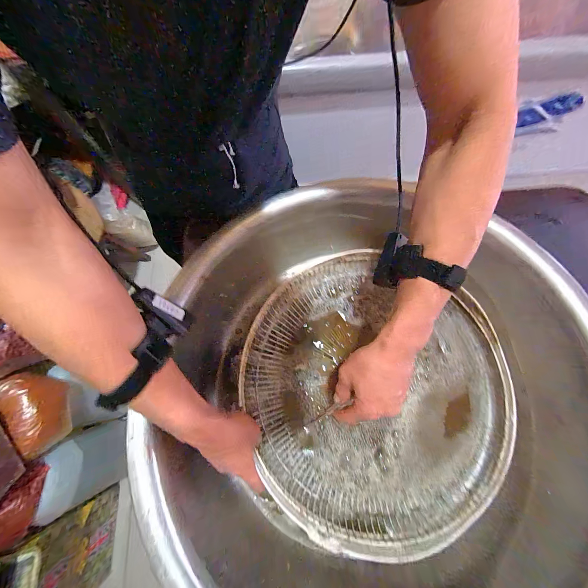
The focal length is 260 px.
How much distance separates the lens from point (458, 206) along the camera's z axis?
0.818ft

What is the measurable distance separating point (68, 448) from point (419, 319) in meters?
1.048

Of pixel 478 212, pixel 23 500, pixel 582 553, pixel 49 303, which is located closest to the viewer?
pixel 49 303

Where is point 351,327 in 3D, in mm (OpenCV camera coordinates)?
(111, 65, 498)

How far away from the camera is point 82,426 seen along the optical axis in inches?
32.73

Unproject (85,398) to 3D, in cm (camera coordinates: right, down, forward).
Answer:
(-69.9, 35.2, 86.7)

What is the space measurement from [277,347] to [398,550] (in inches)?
13.10

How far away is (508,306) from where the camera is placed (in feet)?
1.430

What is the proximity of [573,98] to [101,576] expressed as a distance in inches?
92.71

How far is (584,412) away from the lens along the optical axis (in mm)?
351

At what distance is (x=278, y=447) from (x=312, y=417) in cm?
7.3

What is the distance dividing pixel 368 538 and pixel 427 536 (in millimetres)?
84

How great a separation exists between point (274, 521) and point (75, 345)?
0.401 metres

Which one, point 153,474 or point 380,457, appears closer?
point 153,474

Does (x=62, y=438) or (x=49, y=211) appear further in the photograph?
(x=62, y=438)

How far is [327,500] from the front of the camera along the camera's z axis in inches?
16.01

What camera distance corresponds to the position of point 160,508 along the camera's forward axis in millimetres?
297

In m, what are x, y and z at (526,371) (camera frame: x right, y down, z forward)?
(0.377, 0.125, 0.419)

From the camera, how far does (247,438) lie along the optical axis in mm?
334

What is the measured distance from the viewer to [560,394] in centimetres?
37.7

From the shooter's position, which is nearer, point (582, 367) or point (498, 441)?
point (582, 367)

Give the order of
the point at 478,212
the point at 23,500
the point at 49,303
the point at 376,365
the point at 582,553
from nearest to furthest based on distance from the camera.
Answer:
the point at 49,303
the point at 478,212
the point at 376,365
the point at 582,553
the point at 23,500

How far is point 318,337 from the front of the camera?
0.494m
